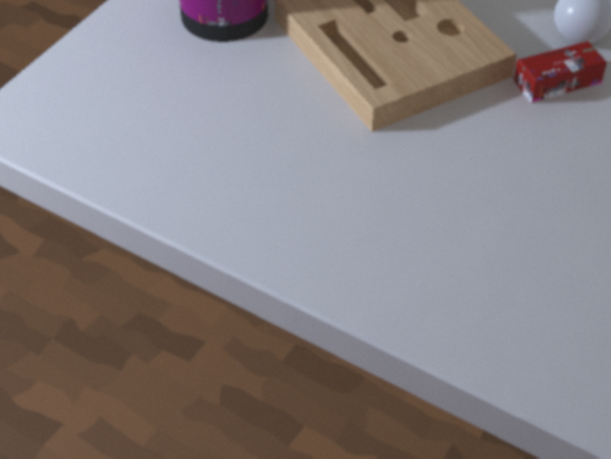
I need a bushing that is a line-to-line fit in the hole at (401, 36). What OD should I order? about 0.013 m
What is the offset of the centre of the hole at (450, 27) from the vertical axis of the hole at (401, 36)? about 0.035 m
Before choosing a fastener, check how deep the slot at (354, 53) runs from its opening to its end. about 0.014 m
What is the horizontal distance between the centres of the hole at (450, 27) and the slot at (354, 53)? about 0.072 m
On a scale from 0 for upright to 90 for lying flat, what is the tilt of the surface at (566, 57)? about 90°
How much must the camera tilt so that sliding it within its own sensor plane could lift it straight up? about 49°
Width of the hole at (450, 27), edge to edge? about 0.019 m
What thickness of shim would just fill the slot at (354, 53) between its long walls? about 0.015 m
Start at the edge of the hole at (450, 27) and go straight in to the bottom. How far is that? about 0.008 m
